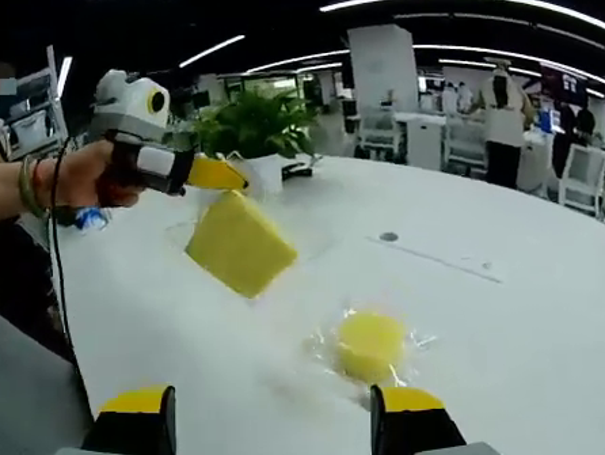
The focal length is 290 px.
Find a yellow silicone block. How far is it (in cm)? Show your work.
Pixel: (239, 243)
Endpoints: (205, 212), (273, 280)
Apparent span = sqrt((273 - 205)**2 + (280 - 212)**2) = 96 px
Real span ~ 8.8 cm
Depth = focal length * real span / apparent span = 290 * 8.8 / 96 = 26.6 cm
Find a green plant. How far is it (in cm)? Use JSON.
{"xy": [259, 118], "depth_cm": 72.6}
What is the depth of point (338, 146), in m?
4.599
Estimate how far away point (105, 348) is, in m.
0.400
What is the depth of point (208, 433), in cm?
26.9
